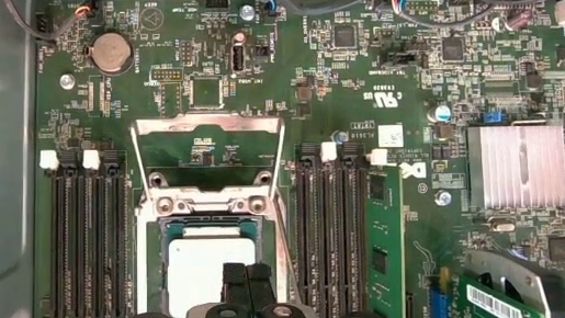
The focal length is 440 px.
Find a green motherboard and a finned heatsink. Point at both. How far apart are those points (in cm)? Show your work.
Green motherboard: pixel (248, 127), depth ≈ 22.3 cm
Finned heatsink: pixel (516, 162), depth ≈ 21.6 cm
Offset across the image ≈ 13.5 cm
Depth offset = 22.3 − 21.6 = 0.7 cm
Distance = √(offset across the image² + depth offset²) = √(13.5² + 0.7²) = 13.5 cm
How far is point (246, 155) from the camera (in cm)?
22.6
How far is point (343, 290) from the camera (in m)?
0.219
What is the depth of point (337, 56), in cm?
23.0
